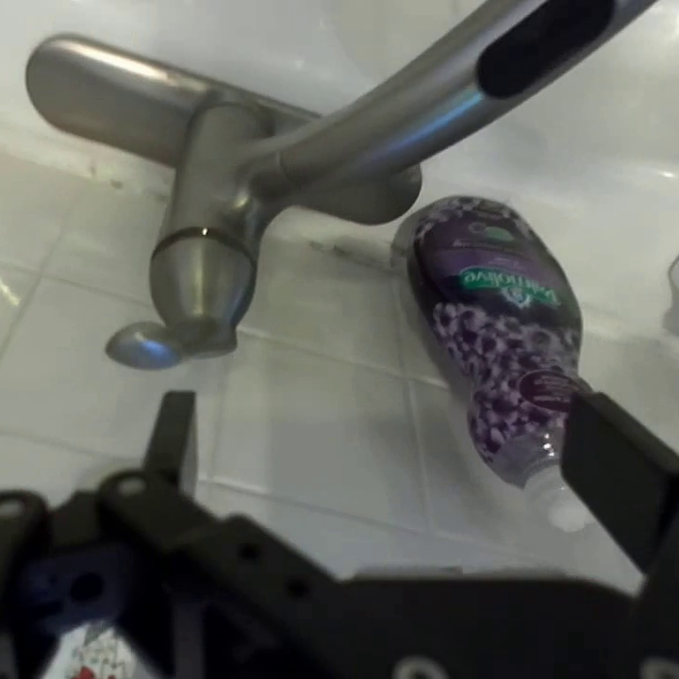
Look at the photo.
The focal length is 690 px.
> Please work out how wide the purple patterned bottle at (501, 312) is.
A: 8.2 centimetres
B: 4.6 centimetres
A: 8.2 centimetres
